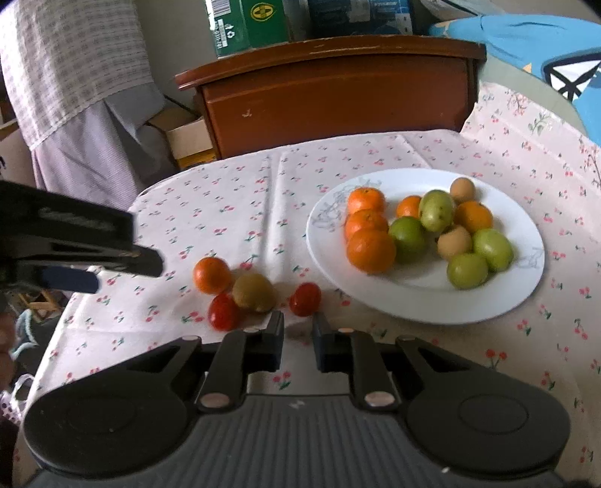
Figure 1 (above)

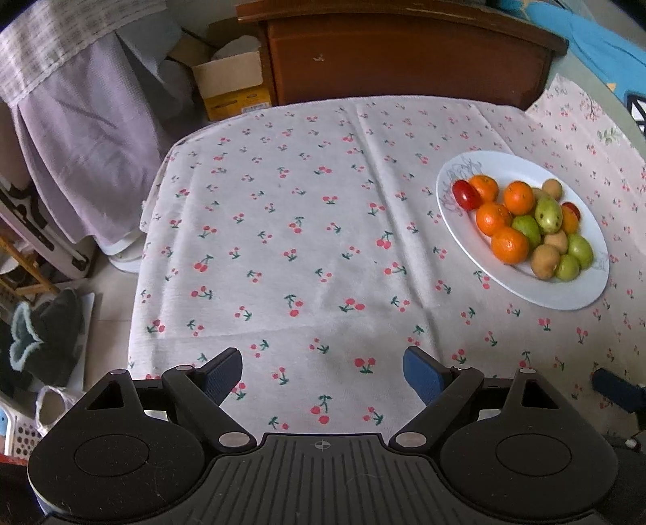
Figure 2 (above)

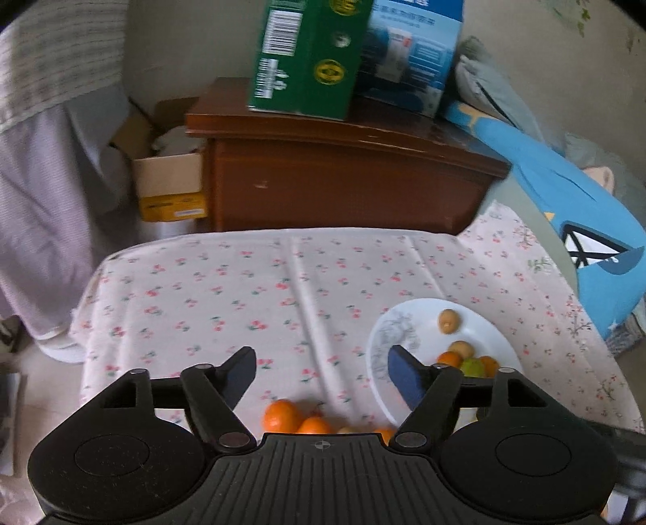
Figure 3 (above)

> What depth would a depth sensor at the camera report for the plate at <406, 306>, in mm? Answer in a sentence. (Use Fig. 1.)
The camera sees the plate at <406, 306> at a depth of 151 mm.
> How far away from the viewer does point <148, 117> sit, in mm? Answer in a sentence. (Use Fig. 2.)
Along the camera's viewing axis, point <148, 117> is 381 mm out.
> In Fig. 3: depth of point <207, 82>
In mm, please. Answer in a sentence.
Looking through the camera, point <207, 82> is about 564 mm away.
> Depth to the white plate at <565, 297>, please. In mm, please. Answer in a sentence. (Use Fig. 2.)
The distance from the camera to the white plate at <565, 297> is 187 mm.
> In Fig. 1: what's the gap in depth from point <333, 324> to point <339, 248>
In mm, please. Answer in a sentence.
Relative to point <333, 324>, point <339, 248> is further back by 39 mm.
